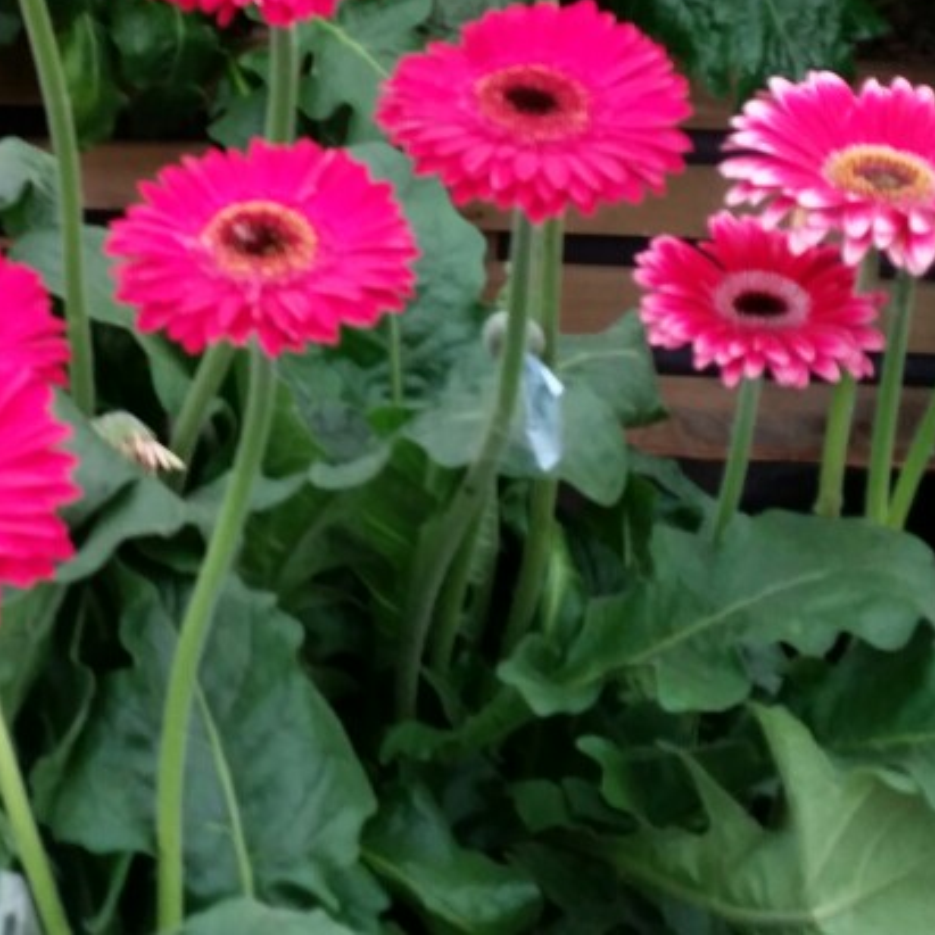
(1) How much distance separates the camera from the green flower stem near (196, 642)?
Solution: about 72.2 centimetres
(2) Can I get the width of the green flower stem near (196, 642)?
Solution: about 0.6 centimetres
